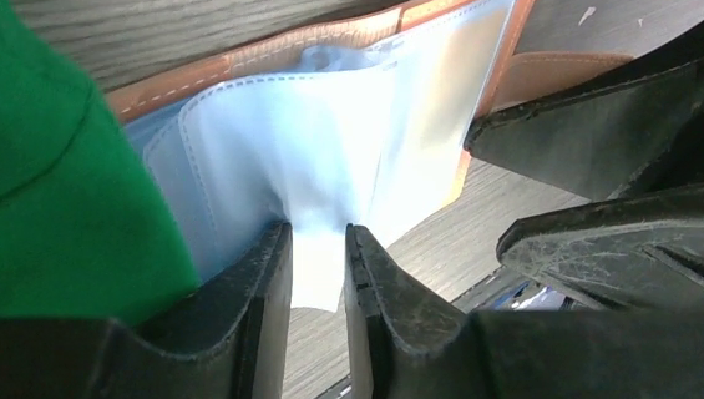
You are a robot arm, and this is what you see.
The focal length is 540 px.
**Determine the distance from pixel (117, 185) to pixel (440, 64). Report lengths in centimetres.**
9.4 cm.

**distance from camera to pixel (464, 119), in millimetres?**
179 mm.

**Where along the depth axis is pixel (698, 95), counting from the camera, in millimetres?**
178 mm.

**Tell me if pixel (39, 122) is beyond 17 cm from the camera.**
No.

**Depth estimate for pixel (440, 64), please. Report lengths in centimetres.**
14.7 cm.

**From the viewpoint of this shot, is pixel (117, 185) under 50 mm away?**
No.

